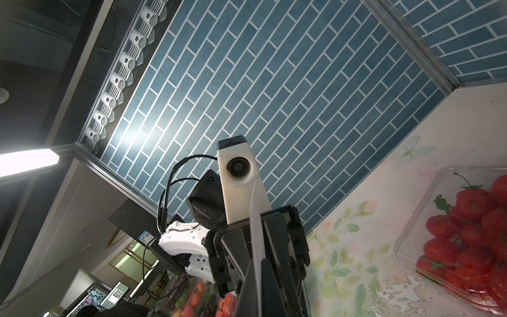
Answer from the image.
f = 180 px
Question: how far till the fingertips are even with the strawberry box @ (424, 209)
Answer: The strawberry box @ (424, 209) lies ahead of the gripper tips, along the gripper axis, by 20.2 cm.

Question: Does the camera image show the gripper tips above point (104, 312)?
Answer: Yes.

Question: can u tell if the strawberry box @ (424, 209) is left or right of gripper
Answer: With respect to the fingers, the strawberry box @ (424, 209) is located on the right.

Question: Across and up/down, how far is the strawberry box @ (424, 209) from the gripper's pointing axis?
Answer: To line the gripper up with the strawberry box @ (424, 209) in its own frame, it should move 31.2 cm to the right and 13.0 cm down.

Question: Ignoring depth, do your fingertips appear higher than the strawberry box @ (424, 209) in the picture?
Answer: No.

